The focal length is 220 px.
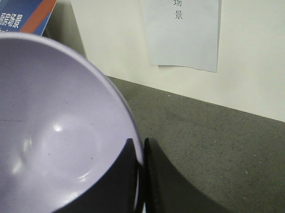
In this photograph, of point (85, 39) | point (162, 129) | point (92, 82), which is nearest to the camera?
point (92, 82)

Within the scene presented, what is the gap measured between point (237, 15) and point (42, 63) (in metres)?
0.485

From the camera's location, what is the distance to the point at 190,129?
0.613 meters

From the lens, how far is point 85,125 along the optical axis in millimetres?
156

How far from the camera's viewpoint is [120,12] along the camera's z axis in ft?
2.294

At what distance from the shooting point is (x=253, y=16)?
1.556 ft

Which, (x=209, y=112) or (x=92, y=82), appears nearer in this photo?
(x=92, y=82)

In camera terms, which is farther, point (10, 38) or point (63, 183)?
point (63, 183)

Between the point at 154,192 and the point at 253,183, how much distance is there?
1.537 feet

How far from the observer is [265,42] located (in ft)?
1.608

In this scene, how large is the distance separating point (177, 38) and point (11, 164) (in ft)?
1.779

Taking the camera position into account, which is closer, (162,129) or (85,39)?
(162,129)

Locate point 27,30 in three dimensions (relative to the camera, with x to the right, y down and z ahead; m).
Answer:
(-0.445, -0.280, 0.838)

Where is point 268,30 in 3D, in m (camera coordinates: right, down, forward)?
(0.269, -0.157, 0.472)

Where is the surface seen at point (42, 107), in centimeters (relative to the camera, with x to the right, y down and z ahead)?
(-7.1, 0.3, 15.4)

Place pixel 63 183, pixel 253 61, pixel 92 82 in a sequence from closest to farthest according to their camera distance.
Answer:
pixel 92 82, pixel 63 183, pixel 253 61

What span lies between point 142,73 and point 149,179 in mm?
735

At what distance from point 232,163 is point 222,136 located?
85 mm

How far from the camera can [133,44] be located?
29.52 inches

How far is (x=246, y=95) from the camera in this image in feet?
1.956

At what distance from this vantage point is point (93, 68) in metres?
0.109

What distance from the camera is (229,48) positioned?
0.549m

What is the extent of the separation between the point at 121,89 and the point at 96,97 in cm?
71.1
